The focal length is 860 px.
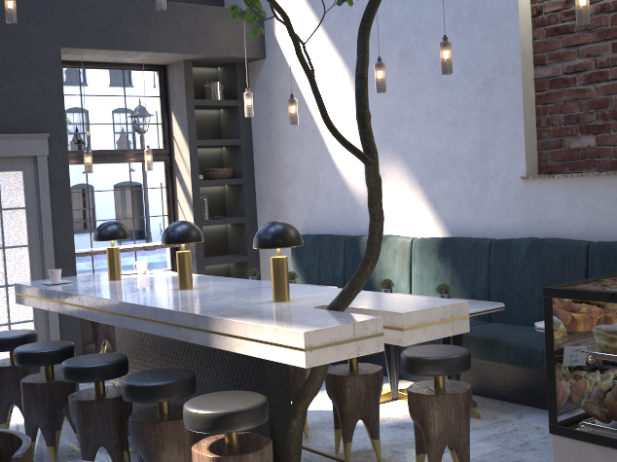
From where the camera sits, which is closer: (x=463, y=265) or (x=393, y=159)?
(x=463, y=265)

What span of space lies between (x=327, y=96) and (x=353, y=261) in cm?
166

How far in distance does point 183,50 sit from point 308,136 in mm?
1510

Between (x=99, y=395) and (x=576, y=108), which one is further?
(x=576, y=108)

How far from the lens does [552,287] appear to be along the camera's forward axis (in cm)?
259

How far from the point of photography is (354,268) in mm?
7989

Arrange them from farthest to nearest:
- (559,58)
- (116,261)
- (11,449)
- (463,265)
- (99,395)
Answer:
1. (463,265)
2. (559,58)
3. (116,261)
4. (99,395)
5. (11,449)

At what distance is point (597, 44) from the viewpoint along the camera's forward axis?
616 centimetres

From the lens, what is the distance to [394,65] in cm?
763

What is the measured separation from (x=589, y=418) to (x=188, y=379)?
226cm

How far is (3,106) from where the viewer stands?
7507mm

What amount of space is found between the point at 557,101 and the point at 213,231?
446cm

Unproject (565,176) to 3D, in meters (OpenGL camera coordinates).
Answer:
(1.88, 0.40, -6.26)

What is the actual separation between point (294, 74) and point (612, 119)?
3634 millimetres

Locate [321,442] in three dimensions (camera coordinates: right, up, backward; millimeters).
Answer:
(85, -1347, -5517)

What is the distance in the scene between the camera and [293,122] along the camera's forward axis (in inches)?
286

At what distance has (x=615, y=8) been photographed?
6.03 m

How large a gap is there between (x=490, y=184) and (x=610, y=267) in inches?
52.4

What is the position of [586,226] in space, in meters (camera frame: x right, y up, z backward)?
(2.00, 0.04, -6.19)

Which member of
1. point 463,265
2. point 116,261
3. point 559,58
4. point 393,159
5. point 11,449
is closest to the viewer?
point 11,449

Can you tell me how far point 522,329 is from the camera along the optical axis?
6289 mm

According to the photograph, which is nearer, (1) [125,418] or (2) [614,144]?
(1) [125,418]

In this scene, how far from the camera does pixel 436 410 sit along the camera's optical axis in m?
4.40
